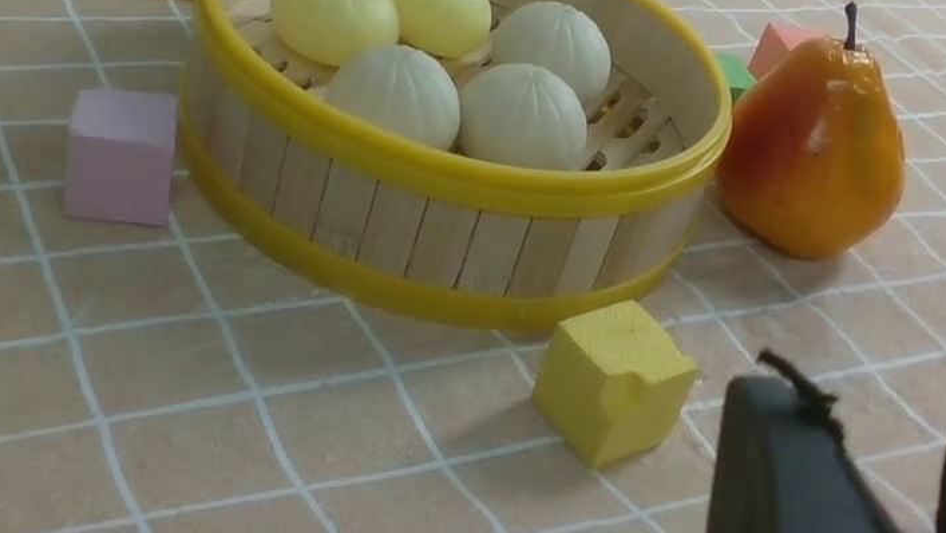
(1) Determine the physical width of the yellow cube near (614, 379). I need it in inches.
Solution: 2in
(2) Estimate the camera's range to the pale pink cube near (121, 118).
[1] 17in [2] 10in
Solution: 1
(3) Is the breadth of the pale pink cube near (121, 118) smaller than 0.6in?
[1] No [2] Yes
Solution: 1
